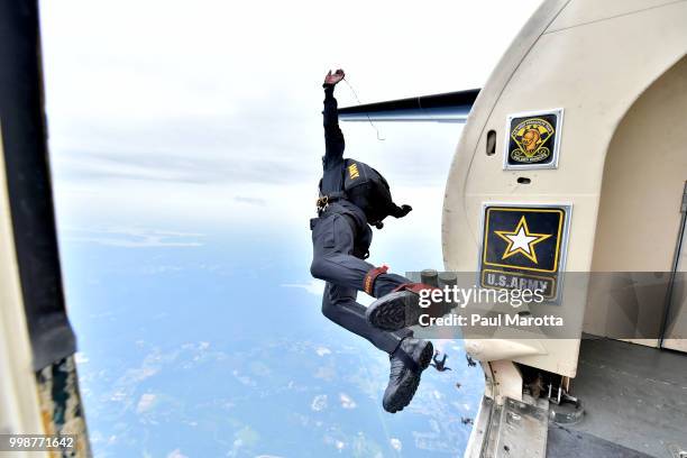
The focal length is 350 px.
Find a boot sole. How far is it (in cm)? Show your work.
Pixel: (411, 382)
Endpoints: (393, 412), (432, 345)
Apparent size = sqrt((432 - 393)^2 + (412 - 345)^2) = 78 px
Physical size: about 30.5 cm
Depth = focal length * physical size / apparent size = 350 * 30.5 / 78 = 136.9 cm
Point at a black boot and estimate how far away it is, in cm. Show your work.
Pixel: (406, 373)
Endpoints: (390, 411), (420, 339)
Apparent size = sqrt((420 - 390)^2 + (411 - 339)^2) = 78 px
Physical size: about 30.5 cm
Depth = focal length * physical size / apparent size = 350 * 30.5 / 78 = 136.9 cm
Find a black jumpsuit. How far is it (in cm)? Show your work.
Pixel: (346, 247)
Endpoints: (326, 85), (375, 346)
Apparent size = sqrt((375 - 326)^2 + (346 - 85)^2) = 266 px
Physical size: about 111.4 cm
Depth = focal length * physical size / apparent size = 350 * 111.4 / 266 = 146.6 cm
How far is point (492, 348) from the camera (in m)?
1.258
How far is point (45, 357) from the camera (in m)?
0.521
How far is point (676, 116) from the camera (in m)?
1.184
